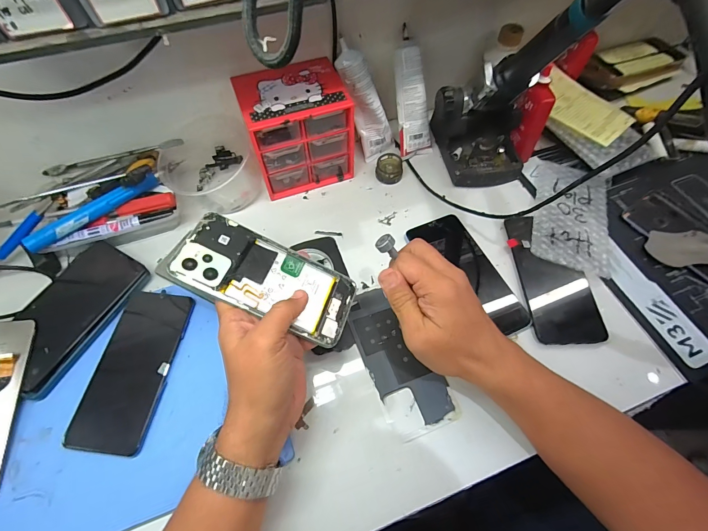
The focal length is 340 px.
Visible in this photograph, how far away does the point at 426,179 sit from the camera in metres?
0.490

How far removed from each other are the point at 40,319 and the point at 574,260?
1.948 ft

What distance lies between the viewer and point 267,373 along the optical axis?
249 millimetres

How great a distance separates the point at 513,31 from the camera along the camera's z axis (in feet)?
1.525

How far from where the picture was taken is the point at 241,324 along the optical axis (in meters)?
0.280

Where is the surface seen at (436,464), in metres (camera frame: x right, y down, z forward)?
(0.076, 0.184, 0.314)

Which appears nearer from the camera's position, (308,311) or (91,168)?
(308,311)

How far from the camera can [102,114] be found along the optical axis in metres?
0.403

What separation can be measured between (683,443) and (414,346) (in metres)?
1.258

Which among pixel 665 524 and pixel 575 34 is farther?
pixel 575 34

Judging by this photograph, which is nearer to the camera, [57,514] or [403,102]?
[57,514]

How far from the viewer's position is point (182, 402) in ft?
1.097

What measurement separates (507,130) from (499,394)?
1.206 ft

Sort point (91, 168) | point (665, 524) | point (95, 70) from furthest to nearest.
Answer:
point (91, 168) → point (95, 70) → point (665, 524)

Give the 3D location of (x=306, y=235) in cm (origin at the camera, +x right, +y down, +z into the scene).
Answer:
(-6.2, -3.9, 43.9)

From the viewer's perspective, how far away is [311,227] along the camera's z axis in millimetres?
447

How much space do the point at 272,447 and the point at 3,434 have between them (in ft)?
0.860

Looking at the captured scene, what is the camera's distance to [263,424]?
250mm

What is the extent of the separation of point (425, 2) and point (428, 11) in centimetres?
1.3

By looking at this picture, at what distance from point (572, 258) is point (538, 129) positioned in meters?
0.183

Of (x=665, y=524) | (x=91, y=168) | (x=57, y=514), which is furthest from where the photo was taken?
(x=91, y=168)

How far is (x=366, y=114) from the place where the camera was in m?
0.468

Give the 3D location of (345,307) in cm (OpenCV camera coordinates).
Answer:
(-0.8, 4.1, 33.5)
